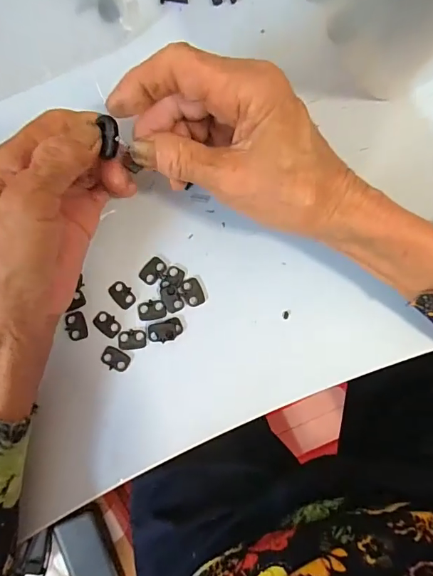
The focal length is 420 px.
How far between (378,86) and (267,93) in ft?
0.407

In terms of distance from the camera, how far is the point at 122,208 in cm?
28.3

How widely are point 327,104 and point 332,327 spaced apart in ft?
0.483

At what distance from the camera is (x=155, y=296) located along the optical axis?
0.909 feet

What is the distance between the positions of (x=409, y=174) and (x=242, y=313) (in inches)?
5.62

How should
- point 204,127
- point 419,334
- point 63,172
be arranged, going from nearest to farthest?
point 63,172 < point 204,127 < point 419,334

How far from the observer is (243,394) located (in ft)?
0.889

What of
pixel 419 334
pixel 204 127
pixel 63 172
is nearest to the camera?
pixel 63 172

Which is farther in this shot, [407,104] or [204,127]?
[407,104]

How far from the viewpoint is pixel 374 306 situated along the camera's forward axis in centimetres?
26.8

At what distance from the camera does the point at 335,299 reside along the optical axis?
27.0cm

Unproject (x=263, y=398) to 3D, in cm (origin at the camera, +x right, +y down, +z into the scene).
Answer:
(3.1, 7.1, 26.9)

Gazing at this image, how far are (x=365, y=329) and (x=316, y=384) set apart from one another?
0.155ft

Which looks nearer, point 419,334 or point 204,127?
point 204,127

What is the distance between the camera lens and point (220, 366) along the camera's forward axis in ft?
0.899

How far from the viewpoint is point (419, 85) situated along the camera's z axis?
0.894ft

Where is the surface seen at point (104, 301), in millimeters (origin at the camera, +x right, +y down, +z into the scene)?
(-75, 9, 279)

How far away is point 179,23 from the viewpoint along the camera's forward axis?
291 millimetres

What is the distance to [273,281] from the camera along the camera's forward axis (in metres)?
0.275

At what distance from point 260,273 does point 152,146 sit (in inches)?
4.25

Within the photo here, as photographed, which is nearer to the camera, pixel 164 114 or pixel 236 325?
pixel 164 114

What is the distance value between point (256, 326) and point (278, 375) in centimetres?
3.4

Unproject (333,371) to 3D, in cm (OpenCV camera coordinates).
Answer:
(7.5, 5.4, 26.8)
